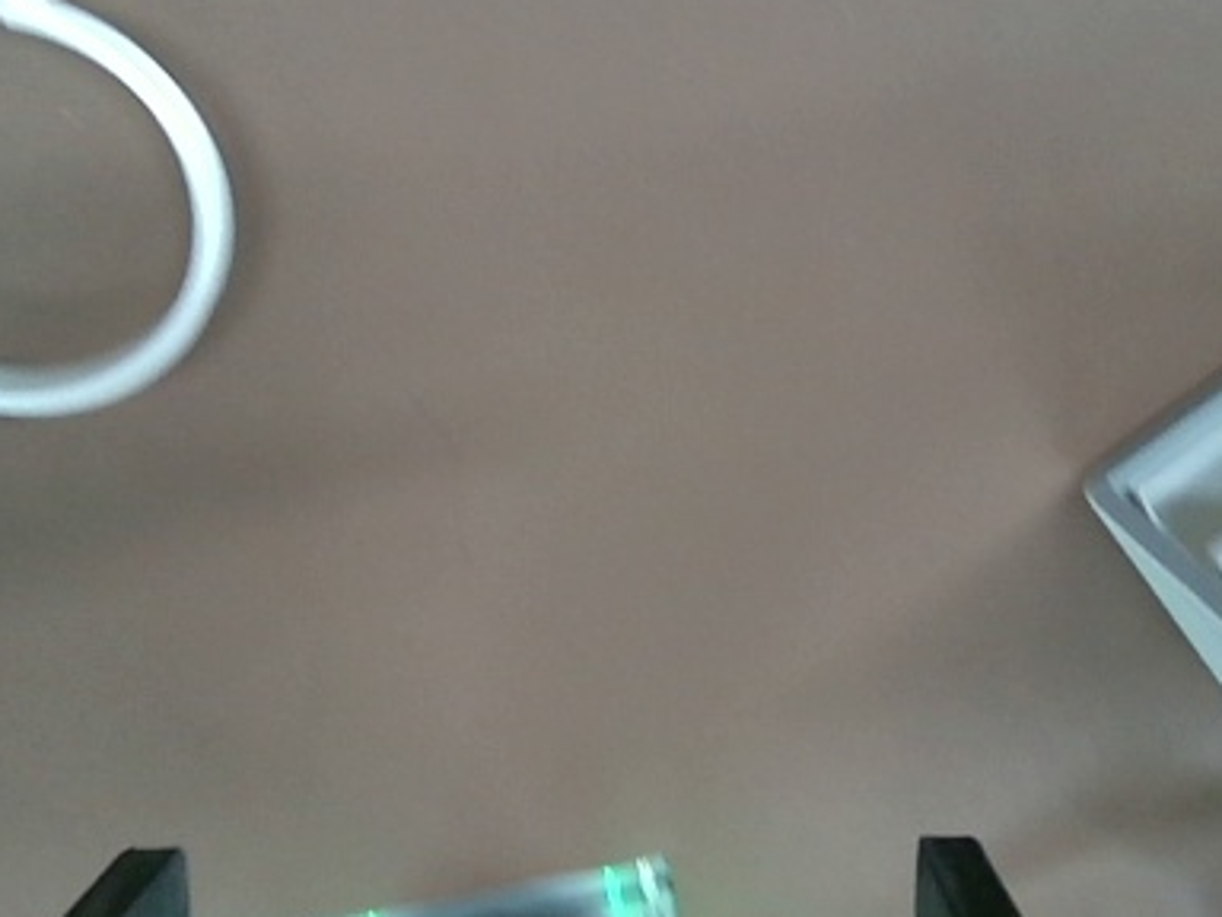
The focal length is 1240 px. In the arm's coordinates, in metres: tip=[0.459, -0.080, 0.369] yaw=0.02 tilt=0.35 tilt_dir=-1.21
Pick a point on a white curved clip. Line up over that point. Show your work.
White curved clip: pixel (23, 7)
Spot straight below the gripper: (494, 187)
Gap right in the picture ≈ -0.166 m
Gap up in the picture ≈ 0.079 m
Picture right, in the arm's axes = (cos(yaw), sin(yaw)) = (cos(0.02), sin(0.02)) = (1.000, 0.020)
Picture up, in the arm's axes = (-sin(yaw), cos(yaw)) = (-0.020, 1.000)
Move = gap right × picture right + gap up × picture up = -0.166 × (1.000, 0.020) + 0.079 × (-0.020, 1.000) = (-0.168, 0.076) m
Goal = tip + move = (0.459, -0.080) + (-0.168, 0.076) = (0.291, -0.004) m
Distance to move = √((-0.168)² + 0.076²) = 0.184 m
Lined up before moving (within 0.02 m)? 0.184 ≥ 0.02, so no
